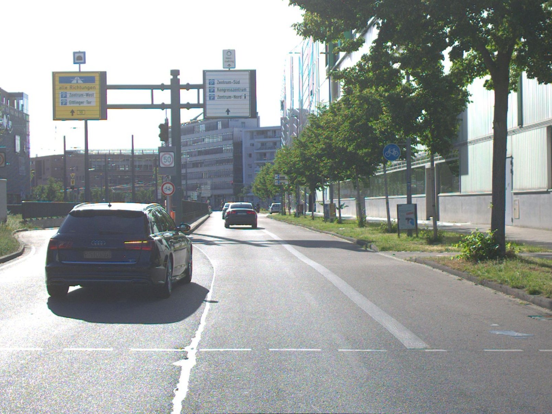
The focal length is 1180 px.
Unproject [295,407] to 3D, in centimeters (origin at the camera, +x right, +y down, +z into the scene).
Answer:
(15, 152, 906)

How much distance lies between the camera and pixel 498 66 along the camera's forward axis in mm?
24648

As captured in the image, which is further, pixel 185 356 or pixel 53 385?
pixel 185 356

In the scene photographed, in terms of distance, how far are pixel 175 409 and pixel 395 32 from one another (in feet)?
57.4

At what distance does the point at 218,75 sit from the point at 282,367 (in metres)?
46.1

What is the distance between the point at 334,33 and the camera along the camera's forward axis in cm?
2669

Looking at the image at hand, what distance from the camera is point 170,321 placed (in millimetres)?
15118

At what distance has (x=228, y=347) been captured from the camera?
12.5m

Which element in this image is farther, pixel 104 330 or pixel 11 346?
pixel 104 330

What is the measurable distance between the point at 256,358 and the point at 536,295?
7730 mm

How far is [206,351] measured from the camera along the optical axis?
40.3ft

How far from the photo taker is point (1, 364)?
11238mm

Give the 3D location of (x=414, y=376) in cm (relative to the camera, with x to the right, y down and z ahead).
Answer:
(126, 154, 1077)

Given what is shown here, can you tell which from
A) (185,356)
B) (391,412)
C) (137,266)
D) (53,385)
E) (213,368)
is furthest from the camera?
(137,266)

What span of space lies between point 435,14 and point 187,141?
2955cm

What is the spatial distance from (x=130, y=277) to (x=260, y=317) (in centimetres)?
197

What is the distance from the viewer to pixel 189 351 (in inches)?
484

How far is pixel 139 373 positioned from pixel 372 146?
34.4m

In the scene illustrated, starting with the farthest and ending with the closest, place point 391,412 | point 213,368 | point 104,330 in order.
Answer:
point 104,330, point 213,368, point 391,412

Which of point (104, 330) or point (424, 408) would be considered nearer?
point (424, 408)

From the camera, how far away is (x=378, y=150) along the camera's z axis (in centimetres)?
4589

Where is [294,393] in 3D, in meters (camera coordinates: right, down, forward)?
(0.15, 1.52, 9.69)

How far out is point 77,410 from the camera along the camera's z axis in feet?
28.9
